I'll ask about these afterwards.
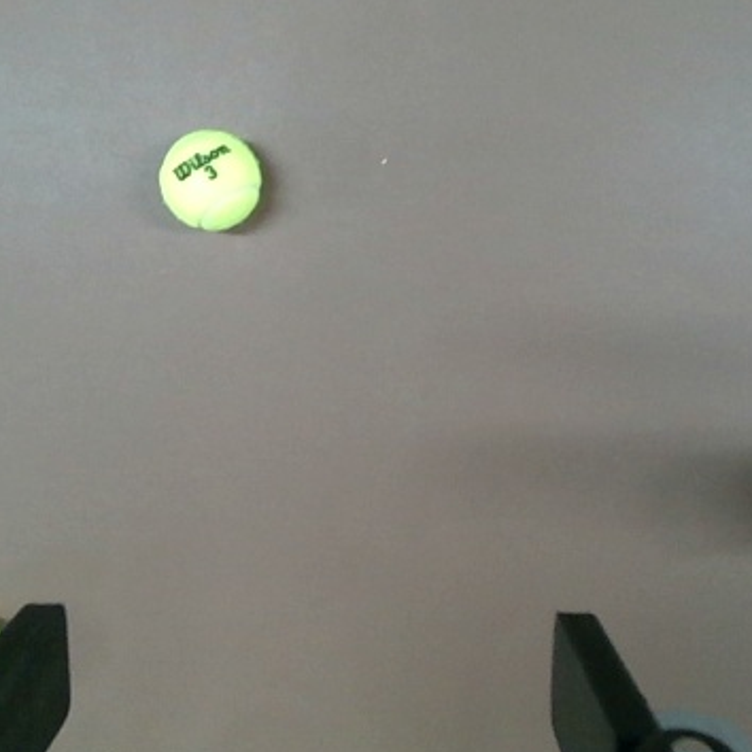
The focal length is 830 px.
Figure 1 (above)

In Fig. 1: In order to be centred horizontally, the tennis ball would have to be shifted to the right.
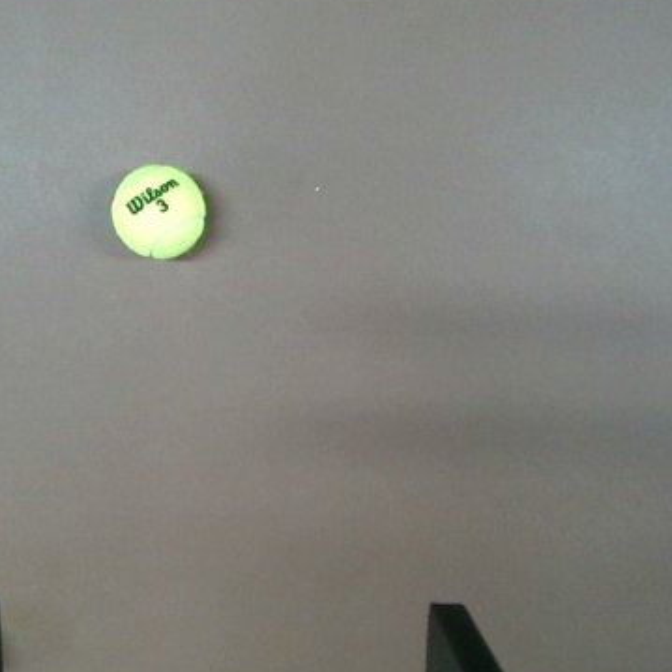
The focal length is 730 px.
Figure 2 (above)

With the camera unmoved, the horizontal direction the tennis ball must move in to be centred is right.
